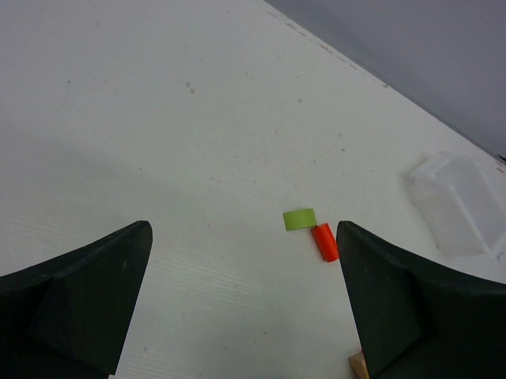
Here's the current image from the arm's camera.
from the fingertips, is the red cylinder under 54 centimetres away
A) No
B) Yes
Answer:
B)
